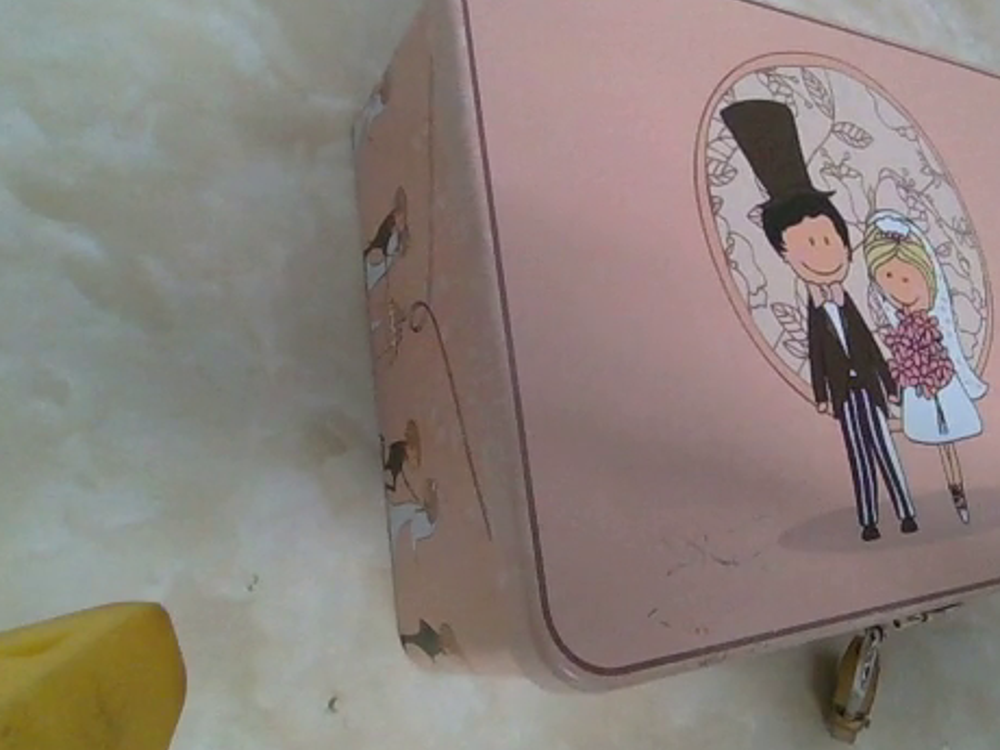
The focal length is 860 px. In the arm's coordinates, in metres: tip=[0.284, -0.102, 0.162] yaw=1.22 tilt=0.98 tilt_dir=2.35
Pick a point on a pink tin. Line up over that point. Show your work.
Pink tin: at (766, 311)
Spot straight below the gripper: (274, 673)
Offset right in the picture ≈ 0.087 m
Offset up in the picture ≈ 0.085 m
Picture right, in the arm's axes = (cos(yaw), sin(yaw)) = (cos(1.22), sin(1.22)) = (0.344, 0.939)
Picture up, in the arm's axes = (-sin(yaw), cos(yaw)) = (-0.939, 0.344)
Move = offset right × picture right + offset up × picture up = 0.087 × (0.344, 0.939) + 0.085 × (-0.939, 0.344) = (-0.050, 0.111) m
New position = tip + move = (0.284, -0.102) + (-0.050, 0.111) = (0.234, 0.009) m
Length of the move = √((-0.050)² + 0.111²) = 0.122 m
Already lined up (within 0.02 m)? 0.122 ≥ 0.02, so no
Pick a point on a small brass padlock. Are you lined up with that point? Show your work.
Small brass padlock: at (857, 677)
Spot straight below the gripper: (274, 673)
Offset right in the picture ≈ 0.179 m
Offset up in the picture ≈ 0.002 m
Picture right, in the arm's axes = (cos(yaw), sin(yaw)) = (cos(1.22), sin(1.22)) = (0.344, 0.939)
Picture up, in the arm's axes = (-sin(yaw), cos(yaw)) = (-0.939, 0.344)
Move = offset right × picture right + offset up × picture up = 0.179 × (0.344, 0.939) + 0.002 × (-0.939, 0.344) = (0.060, 0.169) m
New position = tip + move = (0.284, -0.102) + (0.060, 0.169) = (0.344, 0.067) m
Length of the move = √(0.060² + 0.169²) = 0.179 m
Lined up (within 0.02 m)? 0.179 ≥ 0.02, so no
